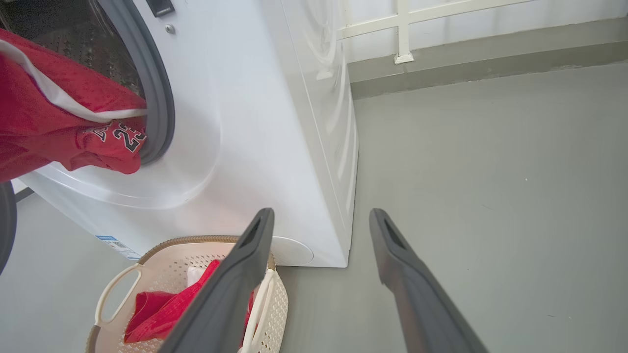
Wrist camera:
- Camera-wise, pixel (158, 146) or pixel (102, 64), which is closer?
A. pixel (102, 64)
B. pixel (158, 146)
- B.
- How far is pixel (264, 60) from pixel (102, 64)?
A. 31.4 cm
B. 54.2 cm
- B.
- Work out how far pixel (457, 78) is from the camera's viewpoint.
A. 126.0 cm
B. 86.0 cm
C. 184.8 cm
D. 58.6 cm
- B.
- Nearer to camera: pixel (286, 43), or pixel (519, 268)?
A. pixel (286, 43)
B. pixel (519, 268)
- A.
- What's the depth of pixel (71, 272) in this frame?
A. 67.7 cm
B. 40.5 cm
- A.
- What depth would a depth sensor at the camera report for pixel (264, 60)?
A. 20.9 cm
B. 35.5 cm
C. 101.6 cm
D. 60.0 cm
- A.
- distance pixel (286, 43) and pixel (71, 272)
A. 26.4 cm
B. 168.7 cm
C. 90.9 cm
D. 49.0 cm
- C.
